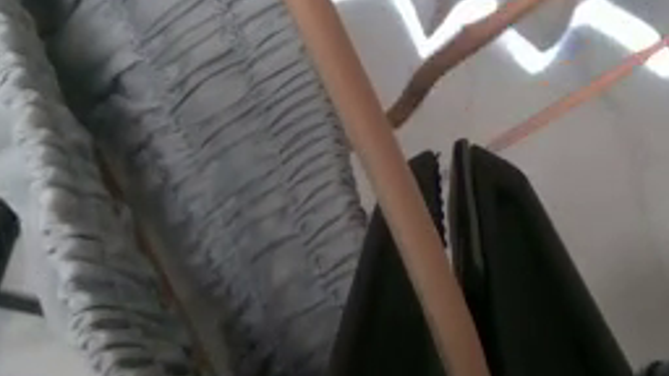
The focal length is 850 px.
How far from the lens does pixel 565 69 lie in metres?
1.260

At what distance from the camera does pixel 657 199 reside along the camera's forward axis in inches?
47.13

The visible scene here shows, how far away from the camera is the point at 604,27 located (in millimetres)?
1262

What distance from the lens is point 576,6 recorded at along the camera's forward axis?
1.228m

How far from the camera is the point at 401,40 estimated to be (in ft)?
4.210

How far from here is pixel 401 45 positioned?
50.44 inches

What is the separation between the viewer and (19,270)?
3.674 ft
